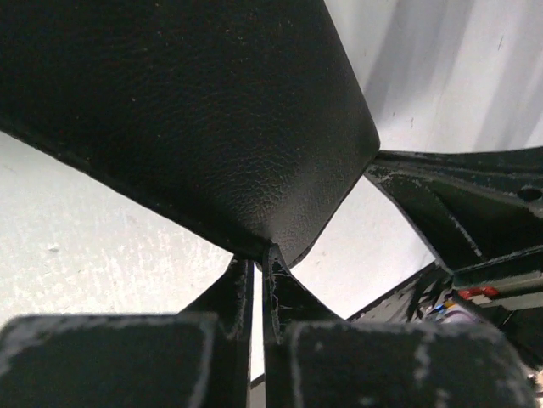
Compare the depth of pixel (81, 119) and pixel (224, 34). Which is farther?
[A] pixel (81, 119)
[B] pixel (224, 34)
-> [B] pixel (224, 34)
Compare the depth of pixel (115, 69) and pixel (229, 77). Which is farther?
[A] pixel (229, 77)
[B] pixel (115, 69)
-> [A] pixel (229, 77)
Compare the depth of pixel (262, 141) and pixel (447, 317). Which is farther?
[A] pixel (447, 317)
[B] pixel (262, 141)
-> [A] pixel (447, 317)
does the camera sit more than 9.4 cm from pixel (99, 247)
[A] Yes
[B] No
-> [A] Yes
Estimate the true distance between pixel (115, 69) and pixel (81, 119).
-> 1.8 cm
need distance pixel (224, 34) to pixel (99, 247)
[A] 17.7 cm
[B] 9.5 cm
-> [B] 9.5 cm
